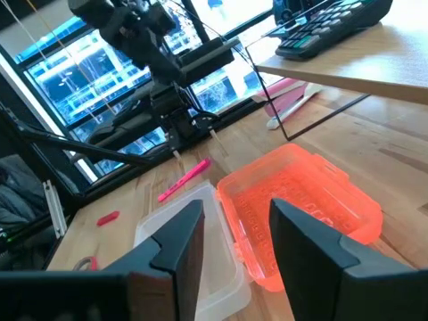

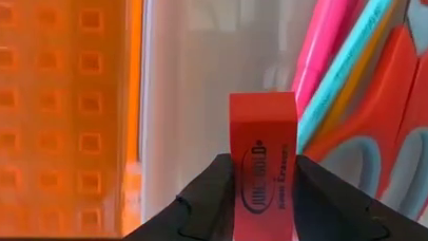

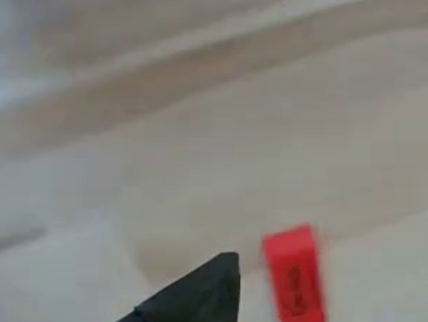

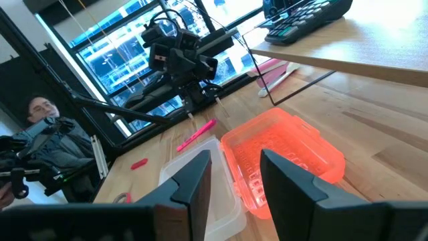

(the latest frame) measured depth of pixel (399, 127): 288 mm
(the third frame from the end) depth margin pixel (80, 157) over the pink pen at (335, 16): 26 mm
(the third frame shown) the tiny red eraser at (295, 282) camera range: 186 mm
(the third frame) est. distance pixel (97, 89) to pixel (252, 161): 54 mm
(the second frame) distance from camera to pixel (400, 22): 126 mm
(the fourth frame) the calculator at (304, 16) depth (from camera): 344 mm
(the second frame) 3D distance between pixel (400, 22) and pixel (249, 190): 89 mm
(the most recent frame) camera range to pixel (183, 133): 683 mm
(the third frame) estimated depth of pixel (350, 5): 145 mm
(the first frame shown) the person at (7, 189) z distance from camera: 872 mm
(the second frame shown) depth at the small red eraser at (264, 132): 93 mm
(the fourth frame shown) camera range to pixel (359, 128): 322 mm
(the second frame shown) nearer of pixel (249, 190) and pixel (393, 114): pixel (249, 190)
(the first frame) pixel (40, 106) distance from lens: 2561 mm
